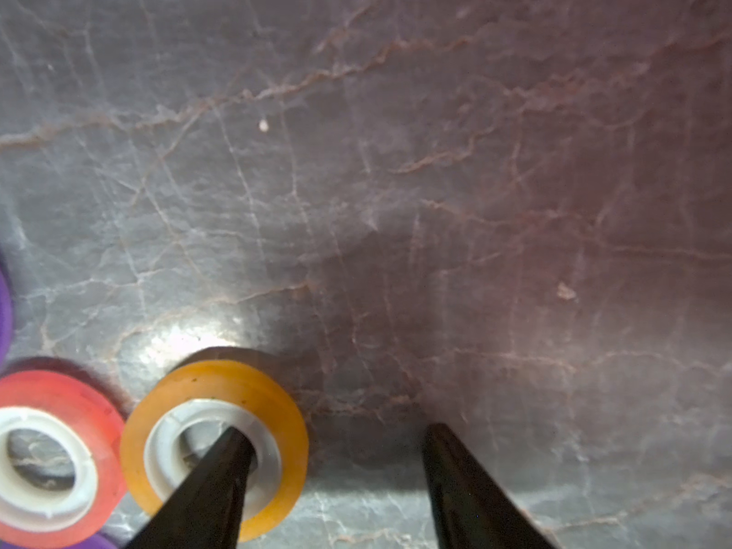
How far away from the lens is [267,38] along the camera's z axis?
0.240 ft

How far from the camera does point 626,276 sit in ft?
0.321

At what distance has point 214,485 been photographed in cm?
6.9

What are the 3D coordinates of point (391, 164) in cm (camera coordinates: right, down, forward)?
(0.6, -2.8, 8.3)

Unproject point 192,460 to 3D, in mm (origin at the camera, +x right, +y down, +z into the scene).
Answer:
(-56, 56, 95)

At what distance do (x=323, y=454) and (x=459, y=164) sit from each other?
0.300 ft

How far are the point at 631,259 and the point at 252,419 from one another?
11.6 centimetres

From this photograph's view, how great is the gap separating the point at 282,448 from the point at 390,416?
0.111 ft

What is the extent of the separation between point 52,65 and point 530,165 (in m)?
0.126

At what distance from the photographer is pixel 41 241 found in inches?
2.99

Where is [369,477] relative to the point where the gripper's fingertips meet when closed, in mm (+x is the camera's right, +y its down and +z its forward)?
(11, 13, 8)

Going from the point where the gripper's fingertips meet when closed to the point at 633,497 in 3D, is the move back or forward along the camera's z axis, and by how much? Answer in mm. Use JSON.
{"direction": "forward", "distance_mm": 20}

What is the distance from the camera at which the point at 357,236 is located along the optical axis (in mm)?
86

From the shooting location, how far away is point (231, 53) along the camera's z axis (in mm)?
73

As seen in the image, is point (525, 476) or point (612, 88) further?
point (525, 476)

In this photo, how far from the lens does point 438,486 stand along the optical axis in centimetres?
8.9

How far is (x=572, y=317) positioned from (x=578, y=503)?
6.3 cm

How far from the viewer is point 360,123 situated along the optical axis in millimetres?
80

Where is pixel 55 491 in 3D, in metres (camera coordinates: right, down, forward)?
(-0.102, 0.066, 0.091)

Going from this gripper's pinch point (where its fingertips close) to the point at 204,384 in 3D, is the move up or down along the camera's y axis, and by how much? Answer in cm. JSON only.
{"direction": "up", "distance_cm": 2.0}

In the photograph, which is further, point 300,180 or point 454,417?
point 454,417

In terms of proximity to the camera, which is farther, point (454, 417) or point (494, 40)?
point (454, 417)

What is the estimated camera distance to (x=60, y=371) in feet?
0.276

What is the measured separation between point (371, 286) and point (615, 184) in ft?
0.234

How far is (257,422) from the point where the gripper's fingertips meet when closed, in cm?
2.5
